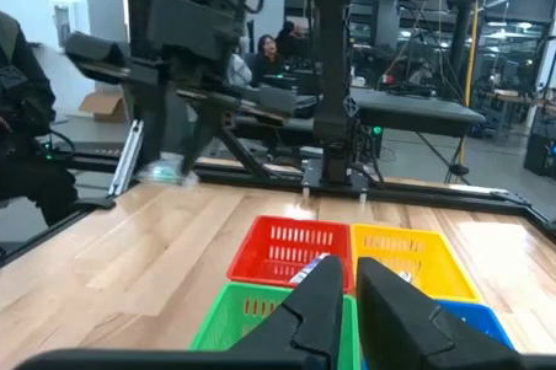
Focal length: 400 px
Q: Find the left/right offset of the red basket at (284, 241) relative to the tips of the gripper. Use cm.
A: 5.3 centimetres left
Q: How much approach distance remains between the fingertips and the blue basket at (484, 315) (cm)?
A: 18.3 centimetres
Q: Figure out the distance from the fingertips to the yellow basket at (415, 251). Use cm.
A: 39.6 centimetres
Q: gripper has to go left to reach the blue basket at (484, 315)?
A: No
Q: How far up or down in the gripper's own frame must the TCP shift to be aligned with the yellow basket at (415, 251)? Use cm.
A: 17.0 centimetres down
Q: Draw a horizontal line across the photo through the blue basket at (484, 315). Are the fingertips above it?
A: Yes
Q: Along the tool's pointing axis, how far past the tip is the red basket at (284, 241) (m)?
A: 0.345 metres
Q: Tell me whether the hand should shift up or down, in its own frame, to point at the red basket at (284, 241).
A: Down
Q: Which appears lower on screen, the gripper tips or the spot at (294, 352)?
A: The spot at (294, 352)
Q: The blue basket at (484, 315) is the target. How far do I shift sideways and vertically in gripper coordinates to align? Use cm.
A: 12.8 centimetres right and 14.9 centimetres down
